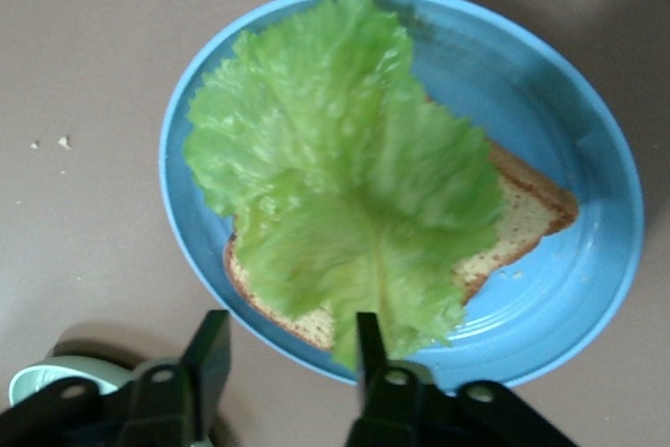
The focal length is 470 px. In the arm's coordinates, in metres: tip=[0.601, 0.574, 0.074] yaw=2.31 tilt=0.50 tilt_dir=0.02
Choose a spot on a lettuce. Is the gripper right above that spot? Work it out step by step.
Lettuce: at (361, 189)
Where the gripper would land: (317, 293)
Error right in the image ≈ 0.013 m
Error up in the image ≈ 0.042 m
Image right, in the arm's axes = (cos(yaw), sin(yaw)) = (cos(2.31), sin(2.31)) = (-0.674, 0.739)
Image up, in the arm's axes = (-sin(yaw), cos(yaw)) = (-0.739, -0.674)
Move = error right × image right + error up × image up = 0.013 × (-0.674, 0.739) + 0.042 × (-0.739, -0.674) = (-0.040, -0.019) m
New position = tip + move = (0.601, 0.574) + (-0.040, -0.019) = (0.561, 0.555) m
Distance to move = √((-0.040)² + (-0.019)²) = 0.044 m
Lined up (within 0.02 m)? 0.044 ≥ 0.02, so no
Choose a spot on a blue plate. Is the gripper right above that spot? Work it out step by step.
Blue plate: at (540, 310)
Where the gripper would land: (317, 293)
Error right in the image ≈ 0.087 m
Error up in the image ≈ -0.021 m
Image right, in the arm's axes = (cos(yaw), sin(yaw)) = (cos(2.31), sin(2.31)) = (-0.674, 0.739)
Image up, in the arm's axes = (-sin(yaw), cos(yaw)) = (-0.739, -0.674)
Move = error right × image right + error up × image up = 0.087 × (-0.674, 0.739) + (-0.021) × (-0.739, -0.674) = (-0.043, 0.078) m
New position = tip + move = (0.601, 0.574) + (-0.043, 0.078) = (0.558, 0.652) m
Distance to move = √((-0.043)² + 0.078²) = 0.089 m
Lined up (within 0.02 m)? 0.089 ≥ 0.02, so no
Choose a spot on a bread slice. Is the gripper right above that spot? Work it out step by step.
Bread slice: at (540, 208)
Where the gripper would land: (317, 293)
Error right in the image ≈ 0.076 m
Error up in the image ≈ 0.034 m
Image right, in the arm's axes = (cos(yaw), sin(yaw)) = (cos(2.31), sin(2.31)) = (-0.674, 0.739)
Image up, in the arm's axes = (-sin(yaw), cos(yaw)) = (-0.739, -0.674)
Move = error right × image right + error up × image up = 0.076 × (-0.674, 0.739) + 0.034 × (-0.739, -0.674) = (-0.076, 0.033) m
New position = tip + move = (0.601, 0.574) + (-0.076, 0.033) = (0.525, 0.607) m
Distance to move = √((-0.076)² + 0.033²) = 0.083 m
Lined up (within 0.02 m)? 0.083 ≥ 0.02, so no
